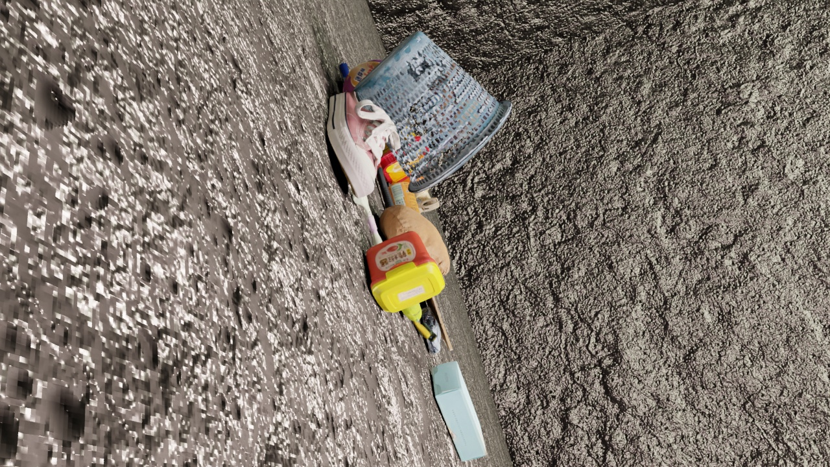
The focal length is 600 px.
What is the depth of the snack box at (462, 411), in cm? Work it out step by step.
Edge pixels: (440, 364), (475, 459)
True size ≈ 18.1 cm
Size in the image = √((475 − 440)² + (459 − 364)²) = 101 px
Depth = focal length × true size ÷ size in the image = 600 × 18.1 ÷ 101 = 107.5 cm
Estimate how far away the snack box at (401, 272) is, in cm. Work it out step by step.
Edge pixels: (372, 295), (438, 266)
True size ≈ 9.5 cm
Size in the image = √((438 − 372)² + (295 − 266)²) = 72 px
Depth = focal length × true size ÷ size in the image = 600 × 9.5 ÷ 72 = 79.2 cm
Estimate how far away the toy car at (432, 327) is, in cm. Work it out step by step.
Edge pixels: (426, 305), (435, 353)
True size ≈ 9.4 cm
Size in the image = √((435 − 426)² + (353 − 305)²) = 49 px
Depth = focal length × true size ÷ size in the image = 600 × 9.4 ÷ 49 = 115.1 cm
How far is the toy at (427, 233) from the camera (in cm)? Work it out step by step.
Edge pixels: (380, 216), (450, 260)
True size ≈ 14.2 cm
Size in the image = √((450 − 380)² + (260 − 216)²) = 83 px
Depth = focal length × true size ÷ size in the image = 600 × 14.2 ÷ 83 = 102.7 cm
